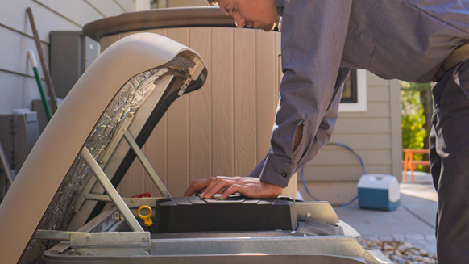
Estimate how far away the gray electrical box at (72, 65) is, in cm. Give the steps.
Edges: (62, 31), (62, 98)
Physical size ≈ 38.9 cm
Size in the image = 98 − 31 = 67 px
Focal length ≈ 550 px
Depth = focal length × physical size ÷ size in the image = 550 × 38.9 ÷ 67 = 319.3 cm
